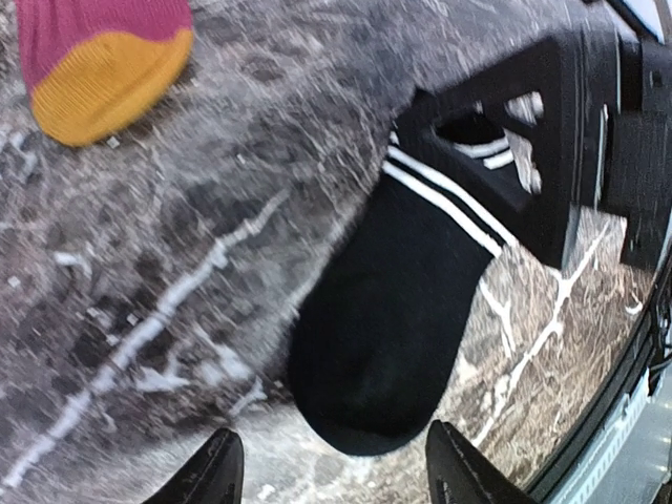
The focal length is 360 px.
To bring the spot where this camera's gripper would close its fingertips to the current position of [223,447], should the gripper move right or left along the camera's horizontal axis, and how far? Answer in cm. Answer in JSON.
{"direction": "left", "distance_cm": 2.8}

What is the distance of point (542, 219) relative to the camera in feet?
0.289

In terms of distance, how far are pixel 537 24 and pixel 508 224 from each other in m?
0.252

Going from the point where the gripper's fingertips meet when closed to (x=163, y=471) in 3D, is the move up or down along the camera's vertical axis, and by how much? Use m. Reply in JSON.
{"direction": "down", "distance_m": 0.032}

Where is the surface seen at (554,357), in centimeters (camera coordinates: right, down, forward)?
(15.4, 7.0, 20.3)

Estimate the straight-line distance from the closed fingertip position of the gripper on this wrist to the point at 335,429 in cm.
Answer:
5.0

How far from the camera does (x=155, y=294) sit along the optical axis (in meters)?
0.118

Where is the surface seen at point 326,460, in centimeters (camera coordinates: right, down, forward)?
(0.0, 9.0, 13.9)

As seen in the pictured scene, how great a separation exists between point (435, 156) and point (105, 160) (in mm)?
120

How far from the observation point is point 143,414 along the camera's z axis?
113 millimetres

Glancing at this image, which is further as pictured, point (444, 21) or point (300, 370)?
point (444, 21)

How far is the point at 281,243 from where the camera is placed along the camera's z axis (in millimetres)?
137

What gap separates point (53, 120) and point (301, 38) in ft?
0.364

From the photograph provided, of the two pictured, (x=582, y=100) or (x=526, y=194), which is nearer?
(x=582, y=100)

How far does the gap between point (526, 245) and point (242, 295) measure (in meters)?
0.099

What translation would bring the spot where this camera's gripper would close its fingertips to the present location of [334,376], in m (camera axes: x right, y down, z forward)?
(0.001, -0.005, 0.047)

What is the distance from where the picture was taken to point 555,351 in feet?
0.666

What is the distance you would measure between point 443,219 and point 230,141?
0.328ft

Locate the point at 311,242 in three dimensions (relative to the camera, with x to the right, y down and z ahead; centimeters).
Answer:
(-0.6, -0.4, 14.2)

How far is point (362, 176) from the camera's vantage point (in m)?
0.152

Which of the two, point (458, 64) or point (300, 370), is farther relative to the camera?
point (458, 64)

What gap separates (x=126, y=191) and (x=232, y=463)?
97 mm

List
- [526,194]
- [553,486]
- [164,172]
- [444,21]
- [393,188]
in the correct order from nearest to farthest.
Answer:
[526,194] → [164,172] → [393,188] → [444,21] → [553,486]

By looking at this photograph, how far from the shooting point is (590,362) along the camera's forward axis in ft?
0.736

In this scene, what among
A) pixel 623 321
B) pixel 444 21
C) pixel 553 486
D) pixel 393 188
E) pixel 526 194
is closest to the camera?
pixel 526 194

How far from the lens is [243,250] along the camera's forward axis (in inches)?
5.17

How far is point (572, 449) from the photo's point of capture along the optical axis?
217 millimetres
